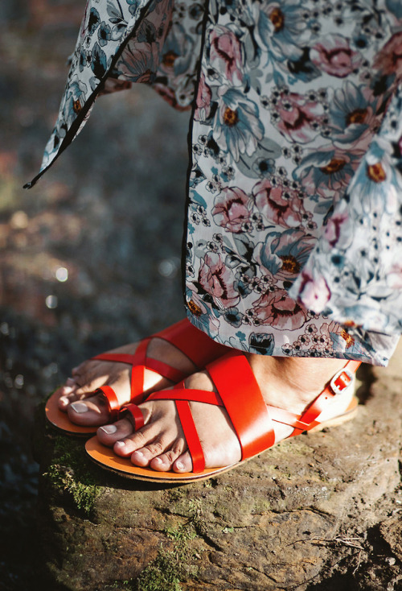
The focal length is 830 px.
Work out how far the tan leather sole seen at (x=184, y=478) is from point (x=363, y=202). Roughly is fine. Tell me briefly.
Just about 11 inches.
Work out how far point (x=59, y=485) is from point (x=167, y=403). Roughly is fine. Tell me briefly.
Just about 4 inches.
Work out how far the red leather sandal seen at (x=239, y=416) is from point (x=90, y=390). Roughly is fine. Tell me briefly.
Just about 6 inches.
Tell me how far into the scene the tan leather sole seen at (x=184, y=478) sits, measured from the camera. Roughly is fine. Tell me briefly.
Close to 27 inches.
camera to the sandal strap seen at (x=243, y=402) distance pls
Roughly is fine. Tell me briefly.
Roughly 28 inches.
